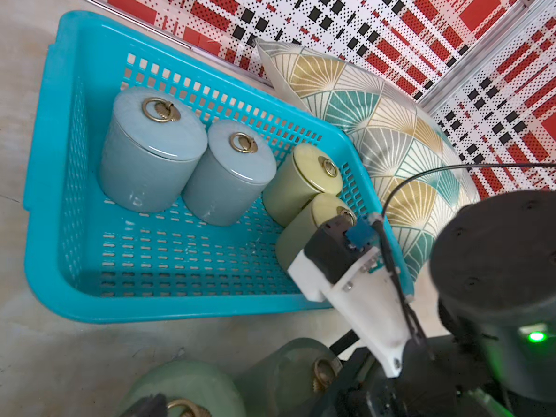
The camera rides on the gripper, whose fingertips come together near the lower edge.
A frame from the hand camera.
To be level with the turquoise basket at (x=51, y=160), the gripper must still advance 126 millimetres.
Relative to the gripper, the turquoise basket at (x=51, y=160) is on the left.
